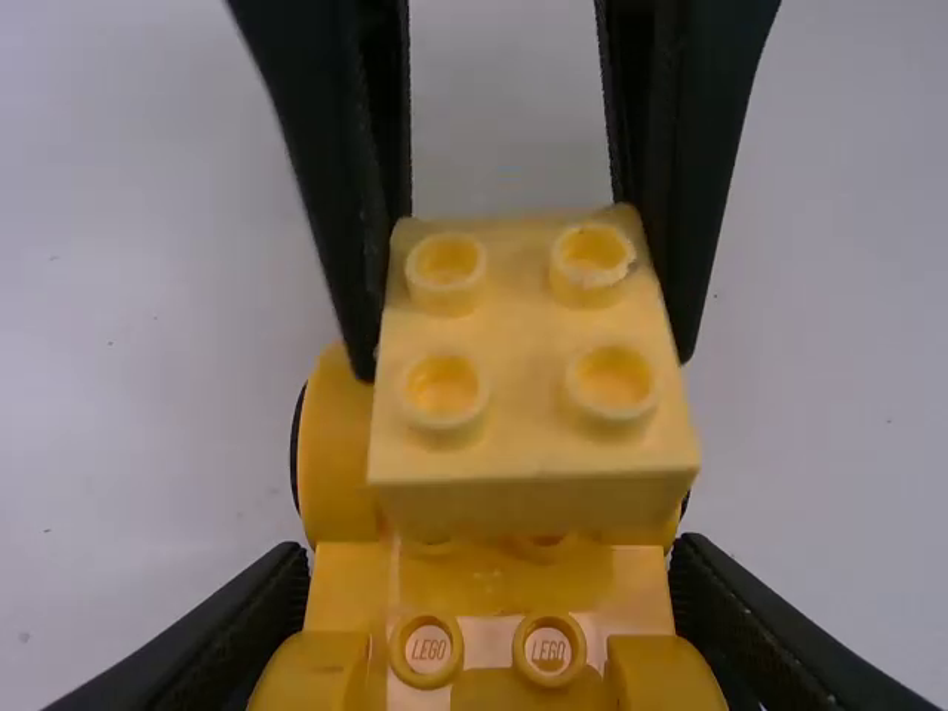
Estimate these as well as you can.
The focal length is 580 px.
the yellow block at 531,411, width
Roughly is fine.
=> 3 centimeters
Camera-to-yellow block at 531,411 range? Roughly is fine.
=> 6 centimeters
